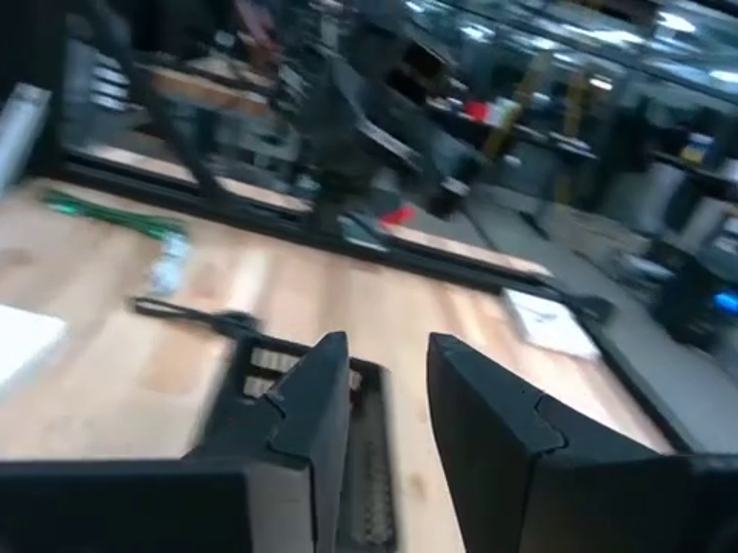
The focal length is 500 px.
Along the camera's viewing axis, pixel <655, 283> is 11.7 feet out.
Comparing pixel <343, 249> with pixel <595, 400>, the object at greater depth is pixel <343, 249>.
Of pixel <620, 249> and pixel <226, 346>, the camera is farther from pixel <620, 249>.
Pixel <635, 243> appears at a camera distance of 13.0 feet.
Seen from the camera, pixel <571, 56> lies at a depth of 13.5 feet.
